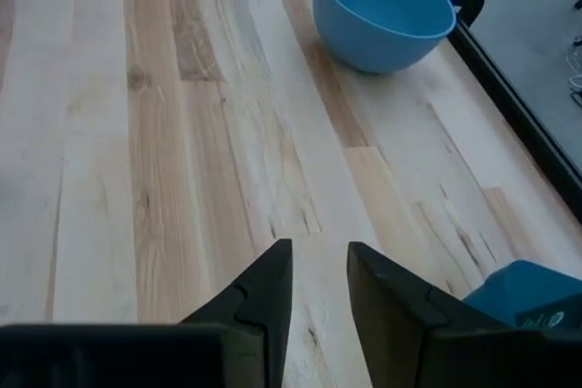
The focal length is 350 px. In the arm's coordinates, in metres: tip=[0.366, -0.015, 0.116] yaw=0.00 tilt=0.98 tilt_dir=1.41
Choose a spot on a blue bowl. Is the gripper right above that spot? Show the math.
Blue bowl: at (380, 33)
Where the gripper would land: (257, 345)
Gap right in the image: about 0.086 m
Gap up in the image: about 0.251 m
Image right, in the arm's axes = (cos(yaw), sin(yaw)) = (cos(0.00), sin(0.00)) = (1.000, 0.000)
Image up, in the arm's axes = (-sin(yaw), cos(yaw)) = (0.000, 1.000)
Move = gap right * image right + gap up * image up = 0.086 * (1.000, 0.000) + 0.251 * (0.000, 1.000) = (0.086, 0.251) m
Target = tip + move = (0.366, -0.015) + (0.086, 0.251) = (0.452, 0.236) m
Distance to move = sqrt(0.086^2 + 0.251^2) = 0.265 m
Lined up (within 0.02 m)? 0.265 >= 0.02, so no
